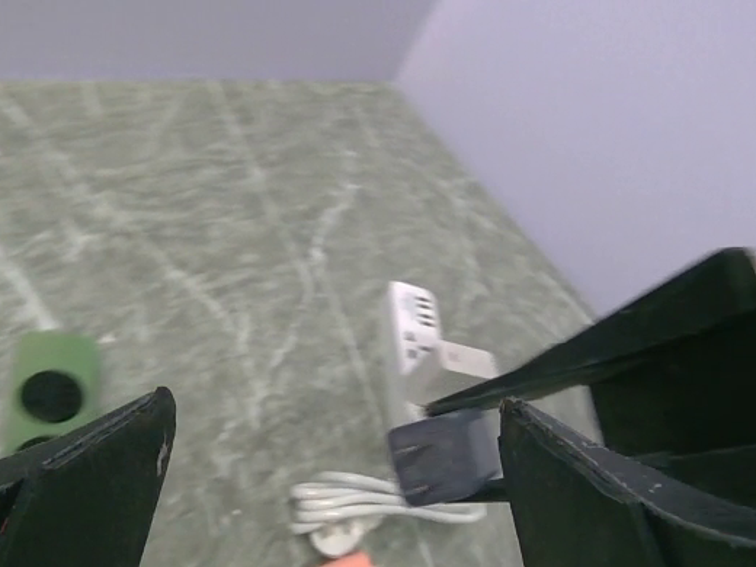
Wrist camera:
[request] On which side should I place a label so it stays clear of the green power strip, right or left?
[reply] right
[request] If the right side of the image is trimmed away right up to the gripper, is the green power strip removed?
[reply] no
